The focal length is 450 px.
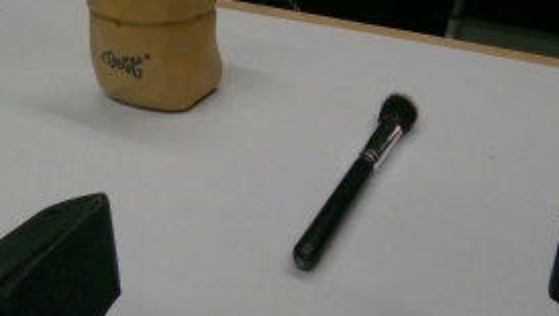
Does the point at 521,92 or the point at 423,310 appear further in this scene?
the point at 521,92

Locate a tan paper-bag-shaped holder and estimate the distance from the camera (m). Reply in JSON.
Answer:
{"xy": [151, 33], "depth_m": 0.265}

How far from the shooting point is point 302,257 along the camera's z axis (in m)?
0.174

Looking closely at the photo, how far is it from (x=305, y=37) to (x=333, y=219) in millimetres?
274

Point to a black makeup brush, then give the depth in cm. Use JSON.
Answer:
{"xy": [351, 180], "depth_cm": 21.3}

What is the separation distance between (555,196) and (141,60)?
243 mm

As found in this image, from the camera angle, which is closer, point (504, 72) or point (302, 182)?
point (302, 182)

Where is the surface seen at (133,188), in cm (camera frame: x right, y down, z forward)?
(-7.4, 1.6, 22.7)

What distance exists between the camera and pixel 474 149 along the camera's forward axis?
0.257 m

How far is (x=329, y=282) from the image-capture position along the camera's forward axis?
174mm

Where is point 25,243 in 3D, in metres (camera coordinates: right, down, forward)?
(-0.039, 0.013, 0.068)

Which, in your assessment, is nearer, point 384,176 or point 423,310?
point 423,310

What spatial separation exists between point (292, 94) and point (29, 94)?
0.605 ft

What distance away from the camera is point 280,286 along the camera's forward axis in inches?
6.77

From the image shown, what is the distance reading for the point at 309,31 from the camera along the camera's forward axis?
1.456 ft

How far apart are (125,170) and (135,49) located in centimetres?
7.7

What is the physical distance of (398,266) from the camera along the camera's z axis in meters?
0.180

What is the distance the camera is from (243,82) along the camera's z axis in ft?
1.107

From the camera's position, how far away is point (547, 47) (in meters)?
1.481
